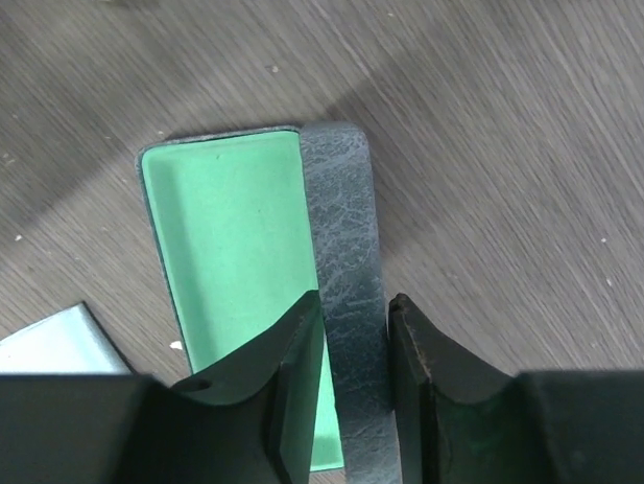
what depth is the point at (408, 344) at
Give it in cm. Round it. 10 centimeters
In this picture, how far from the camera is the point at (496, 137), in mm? 185 millimeters
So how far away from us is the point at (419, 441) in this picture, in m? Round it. 0.07 meters
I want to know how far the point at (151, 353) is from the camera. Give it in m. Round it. 0.22 meters
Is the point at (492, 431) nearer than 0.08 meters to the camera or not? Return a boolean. True
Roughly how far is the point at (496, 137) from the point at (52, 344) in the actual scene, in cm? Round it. 22 centimeters
